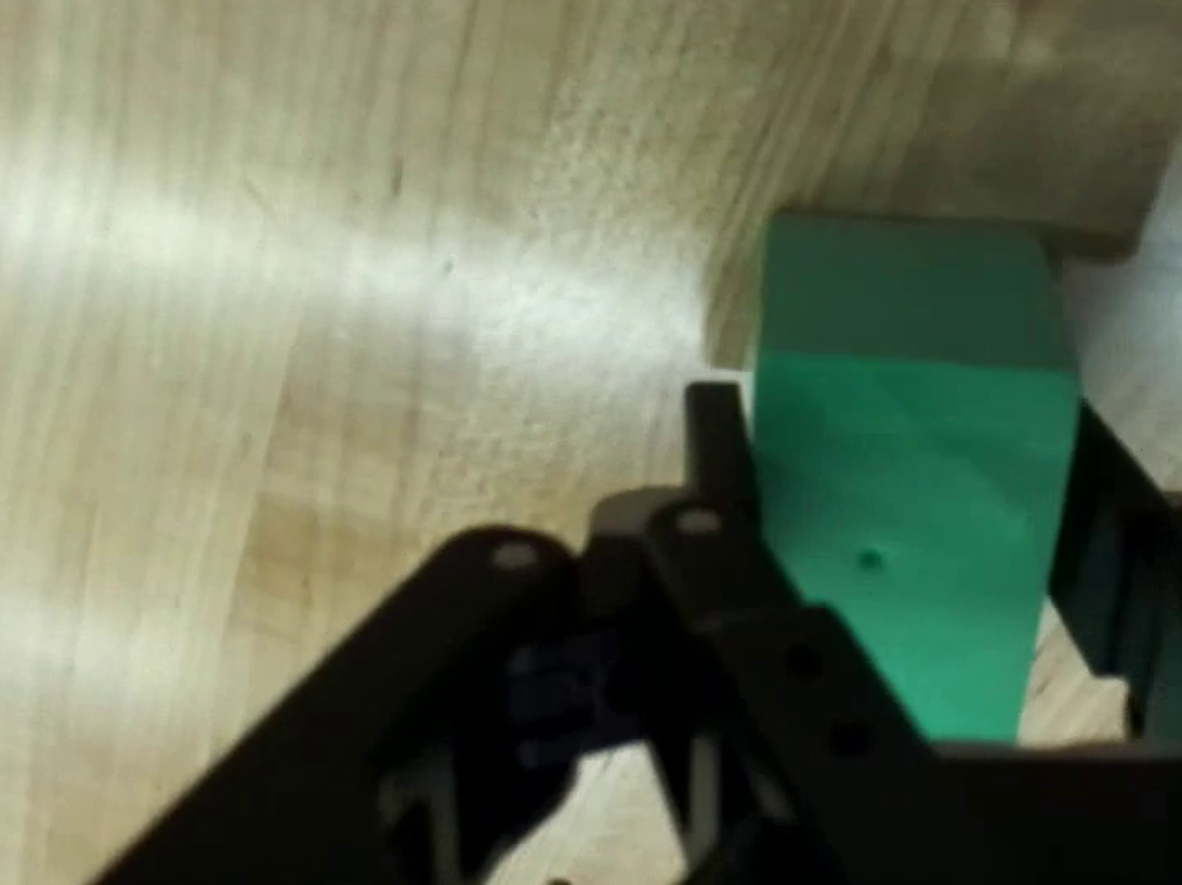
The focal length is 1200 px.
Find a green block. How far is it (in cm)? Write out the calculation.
Location: (907, 487)
Endpoints: (753, 466), (1065, 488)
Apparent span = sqrt((1065 - 753)^2 + (488 - 466)^2) = 313 px
Real span ≈ 3.6 cm
Depth = focal length * real span / apparent span = 1200 * 3.6 / 313 = 13.8 cm
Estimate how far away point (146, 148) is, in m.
0.178
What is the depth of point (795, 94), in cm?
16.3
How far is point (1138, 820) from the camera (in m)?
0.088
